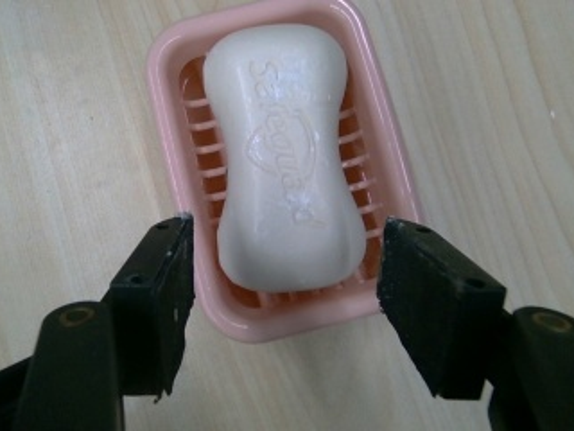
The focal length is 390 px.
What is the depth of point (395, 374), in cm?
16.7
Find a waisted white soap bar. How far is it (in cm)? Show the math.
Location: (289, 228)
Opposite edges: (274, 25), (295, 290)
Size in pixels = sqrt((295 - 274)**2 + (290 - 25)**2) = 266 px
True size ~ 8.8 cm
Depth = focal length * true size / size in pixels = 390 * 8.8 / 266 = 12.9 cm
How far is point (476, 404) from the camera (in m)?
0.166
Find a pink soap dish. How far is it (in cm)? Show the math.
Location: (255, 316)
Opposite edges: (172, 192), (401, 138)
Size in pixels = sqrt((401 - 172)**2 + (192 - 138)**2) = 235 px
True size ~ 8.5 cm
Depth = focal length * true size / size in pixels = 390 * 8.5 / 235 = 14.1 cm
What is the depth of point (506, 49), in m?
0.175
